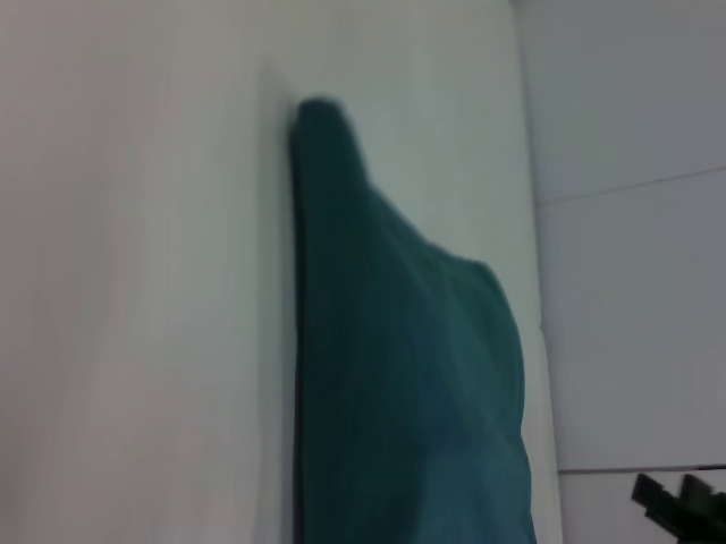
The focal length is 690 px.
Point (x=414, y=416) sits 0.29 m from the camera.
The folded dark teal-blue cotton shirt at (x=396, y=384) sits 0.29 m from the camera.
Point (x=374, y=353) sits 0.29 m from the camera.
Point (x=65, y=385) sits 0.19 m from the camera.
